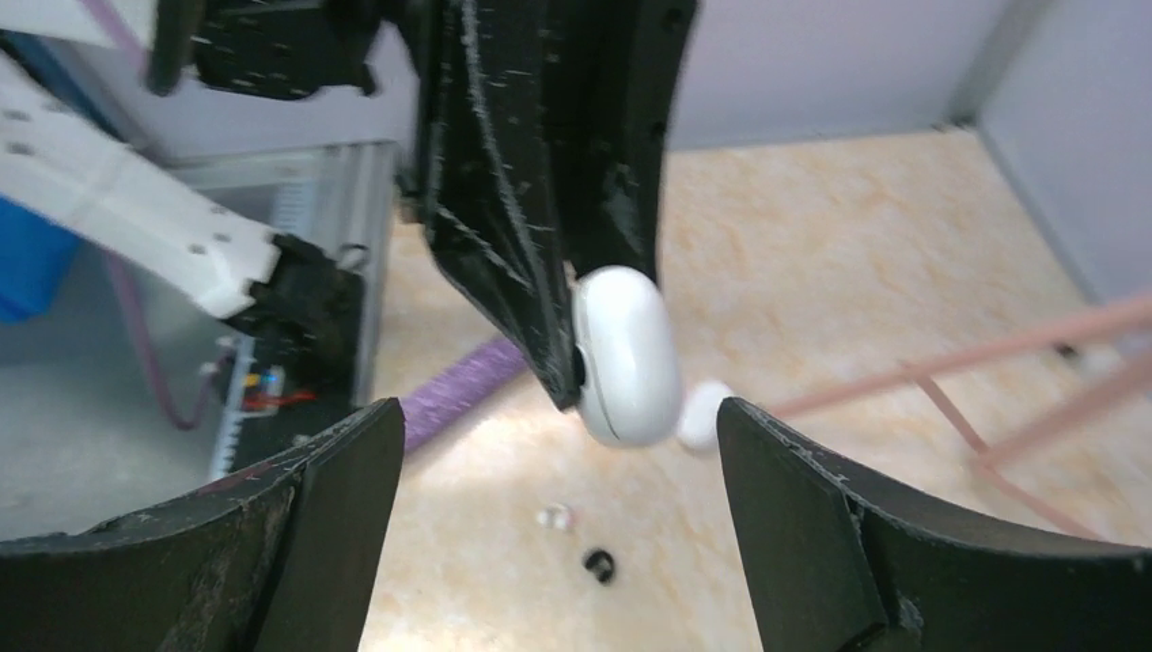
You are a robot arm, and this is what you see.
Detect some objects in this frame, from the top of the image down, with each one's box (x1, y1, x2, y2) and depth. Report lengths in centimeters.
small white plastic part: [573, 266, 683, 447], 16.4 cm
pink metal frame: [769, 293, 1152, 539], 33.6 cm
purple cylinder: [401, 337, 526, 454], 50.3 cm
small white plastic part: [678, 380, 735, 451], 49.9 cm
small white plastic part: [537, 503, 575, 531], 47.9 cm

